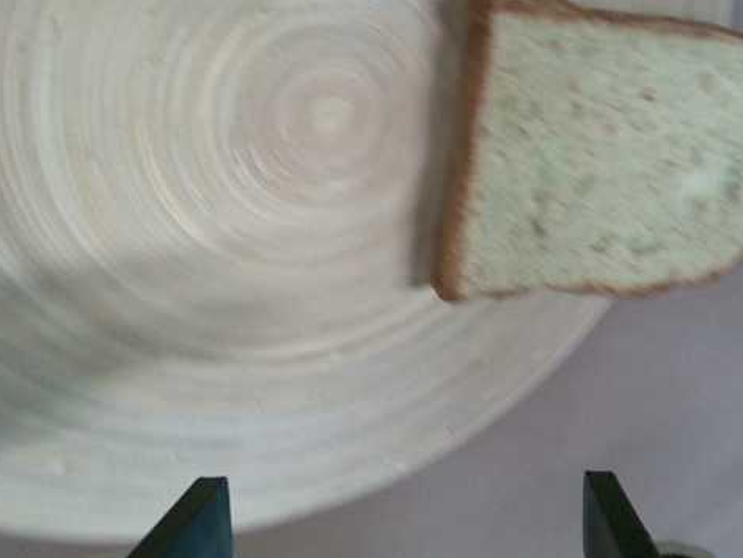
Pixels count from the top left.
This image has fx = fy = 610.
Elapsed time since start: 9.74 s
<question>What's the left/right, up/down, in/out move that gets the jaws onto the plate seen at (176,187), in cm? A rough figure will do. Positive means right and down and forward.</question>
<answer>[-8, -8, 4]</answer>
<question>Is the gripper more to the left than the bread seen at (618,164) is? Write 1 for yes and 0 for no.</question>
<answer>1</answer>
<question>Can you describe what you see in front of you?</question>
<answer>I see a large, round, pale plate with a ringed surface, and a slice of bread with a brown crust lying over its edge. Beneath them is a plain greyish-purple surface. Two dark gripper fingertips show at the bottom of my view.</answer>
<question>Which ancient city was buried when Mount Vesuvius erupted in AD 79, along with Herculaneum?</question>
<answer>Pompeii</answer>
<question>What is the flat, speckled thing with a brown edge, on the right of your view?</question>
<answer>A slice of bread</answer>
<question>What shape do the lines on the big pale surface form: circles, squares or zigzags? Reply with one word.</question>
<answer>Circles</answer>
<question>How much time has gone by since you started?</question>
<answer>9.74 seconds</answer>
